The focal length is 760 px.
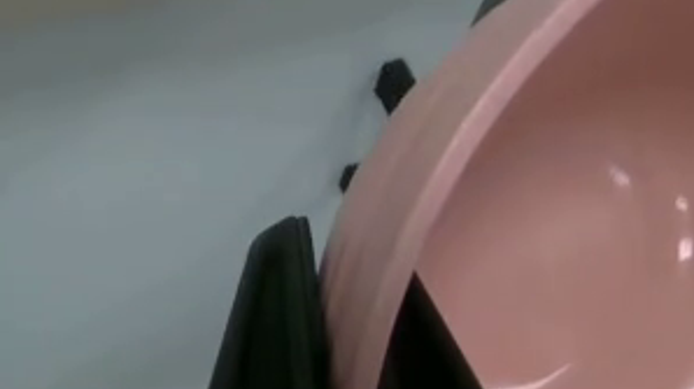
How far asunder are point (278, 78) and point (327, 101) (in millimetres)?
40

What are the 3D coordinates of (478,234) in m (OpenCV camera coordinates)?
(0.026, 0.008, 0.154)

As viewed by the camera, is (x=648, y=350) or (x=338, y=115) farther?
(x=338, y=115)

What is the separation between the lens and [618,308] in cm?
16.9

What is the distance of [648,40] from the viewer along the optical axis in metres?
0.142

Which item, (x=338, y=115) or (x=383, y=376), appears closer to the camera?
(x=383, y=376)

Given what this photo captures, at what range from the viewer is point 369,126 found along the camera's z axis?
0.415 meters

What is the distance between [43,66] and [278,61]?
0.102m

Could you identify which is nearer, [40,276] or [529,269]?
[529,269]

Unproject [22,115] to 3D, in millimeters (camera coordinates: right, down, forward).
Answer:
(-124, -30, 285)

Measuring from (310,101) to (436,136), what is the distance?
0.936 ft

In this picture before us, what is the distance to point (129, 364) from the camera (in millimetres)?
525

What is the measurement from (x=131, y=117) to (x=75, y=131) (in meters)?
0.024

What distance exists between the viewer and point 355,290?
0.090 meters

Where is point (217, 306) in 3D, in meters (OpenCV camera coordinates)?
(-0.089, 0.076, 0.512)

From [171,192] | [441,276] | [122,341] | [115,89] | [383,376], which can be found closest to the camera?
[383,376]

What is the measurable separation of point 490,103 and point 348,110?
310 millimetres

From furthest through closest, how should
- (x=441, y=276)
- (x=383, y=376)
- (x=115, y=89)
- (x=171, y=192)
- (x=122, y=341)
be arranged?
(x=122, y=341) > (x=171, y=192) > (x=115, y=89) > (x=441, y=276) > (x=383, y=376)

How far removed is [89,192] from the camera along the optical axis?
1.128ft

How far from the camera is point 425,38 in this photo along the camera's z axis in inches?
14.75

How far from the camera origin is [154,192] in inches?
14.55

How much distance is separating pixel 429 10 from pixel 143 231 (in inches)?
7.02

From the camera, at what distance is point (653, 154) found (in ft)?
0.537
